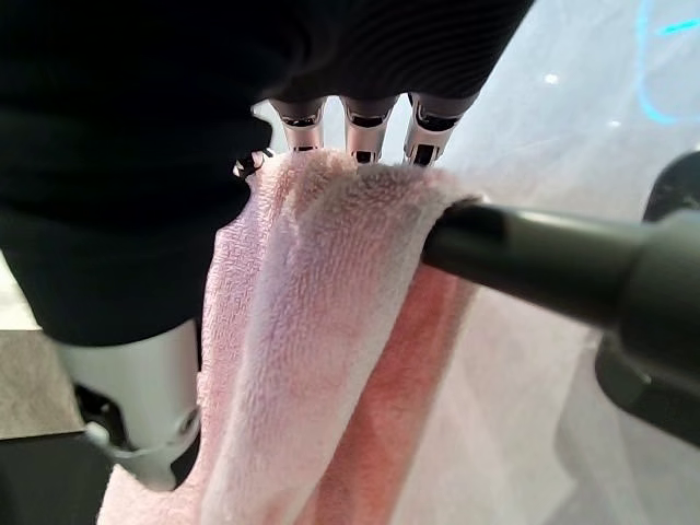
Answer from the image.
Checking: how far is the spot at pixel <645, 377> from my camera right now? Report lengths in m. From where the picture was taken, the spot at pixel <645, 377> is about 0.136 m away.
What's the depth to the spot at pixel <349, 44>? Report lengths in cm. In camera coordinates, the spot at pixel <349, 44> has a depth of 7.1 cm.
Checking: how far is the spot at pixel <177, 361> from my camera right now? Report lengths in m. The range from the camera to the spot at pixel <177, 361> is 0.068 m.
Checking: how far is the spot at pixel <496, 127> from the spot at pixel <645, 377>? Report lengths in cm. A straight line from the spot at pixel <496, 127> to the spot at pixel <645, 377> would be 17.2 cm long.
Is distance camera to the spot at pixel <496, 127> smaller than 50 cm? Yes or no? yes
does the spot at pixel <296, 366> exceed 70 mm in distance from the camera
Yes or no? yes
